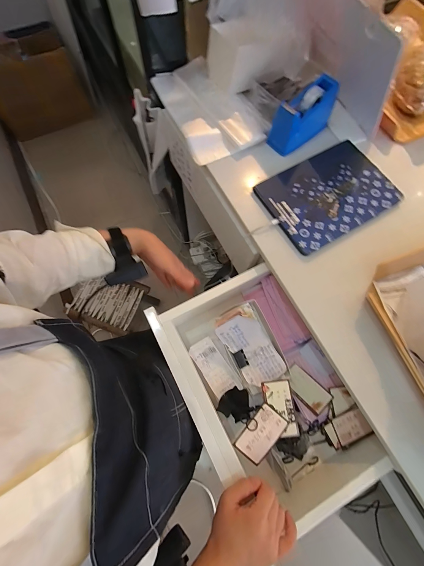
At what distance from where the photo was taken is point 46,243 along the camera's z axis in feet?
1.149

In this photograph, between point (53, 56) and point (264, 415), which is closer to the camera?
point (264, 415)

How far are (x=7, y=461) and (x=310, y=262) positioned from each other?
1.473ft

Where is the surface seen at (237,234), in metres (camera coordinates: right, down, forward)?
(0.074, -0.141, 0.724)

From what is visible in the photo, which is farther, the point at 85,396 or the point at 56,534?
the point at 85,396

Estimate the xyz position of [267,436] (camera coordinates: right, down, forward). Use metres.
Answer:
(0.091, 0.253, 0.410)

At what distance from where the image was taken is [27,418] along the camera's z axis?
170mm

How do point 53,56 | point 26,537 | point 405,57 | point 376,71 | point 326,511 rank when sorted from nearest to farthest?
1. point 26,537
2. point 326,511
3. point 376,71
4. point 405,57
5. point 53,56

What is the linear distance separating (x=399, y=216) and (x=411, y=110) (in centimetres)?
26.7

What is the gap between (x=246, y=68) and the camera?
20.28 inches

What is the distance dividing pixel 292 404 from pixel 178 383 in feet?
0.647

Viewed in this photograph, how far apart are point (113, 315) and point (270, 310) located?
2.498 feet

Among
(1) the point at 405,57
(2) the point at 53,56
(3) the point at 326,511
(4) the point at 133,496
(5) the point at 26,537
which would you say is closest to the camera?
(5) the point at 26,537

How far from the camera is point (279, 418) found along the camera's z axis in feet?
1.372

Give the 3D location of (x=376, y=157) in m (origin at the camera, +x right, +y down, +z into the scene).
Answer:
(0.348, -0.265, 0.527)

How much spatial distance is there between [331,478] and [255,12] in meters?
0.861

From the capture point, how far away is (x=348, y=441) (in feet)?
1.489

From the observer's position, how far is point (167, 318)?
44.9 cm

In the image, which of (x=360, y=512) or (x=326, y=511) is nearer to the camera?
(x=326, y=511)

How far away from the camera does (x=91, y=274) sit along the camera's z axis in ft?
1.333

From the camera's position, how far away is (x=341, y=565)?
1.120 m

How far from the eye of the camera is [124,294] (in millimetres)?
1084

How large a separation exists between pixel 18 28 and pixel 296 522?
2.572m
